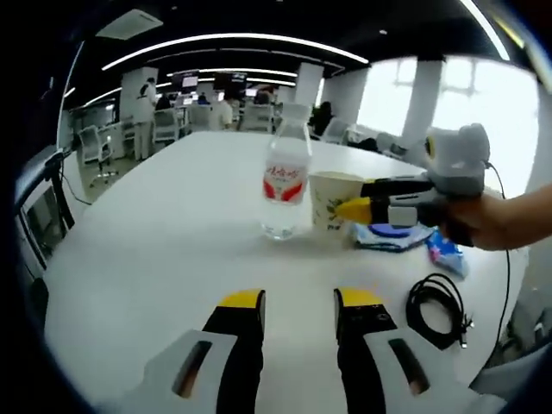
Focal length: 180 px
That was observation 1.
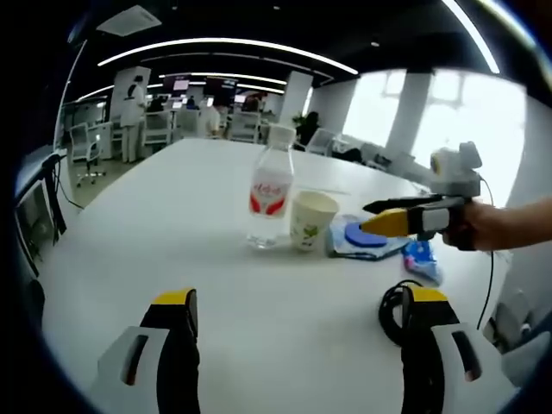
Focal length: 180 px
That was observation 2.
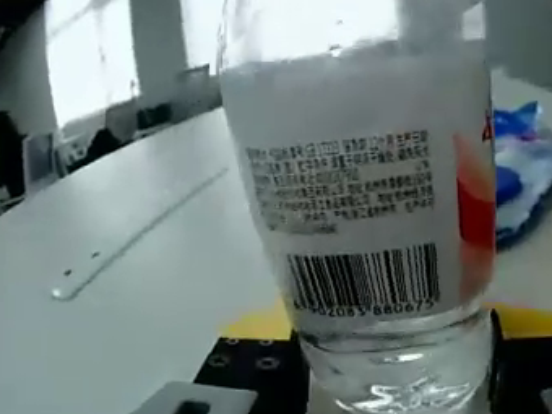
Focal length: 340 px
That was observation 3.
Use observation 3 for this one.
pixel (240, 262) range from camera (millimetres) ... 232
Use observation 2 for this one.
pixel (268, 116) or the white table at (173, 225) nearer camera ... white table at (173, 225)
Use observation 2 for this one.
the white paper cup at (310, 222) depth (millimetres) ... 260
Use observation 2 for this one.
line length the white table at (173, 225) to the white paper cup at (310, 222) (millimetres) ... 230
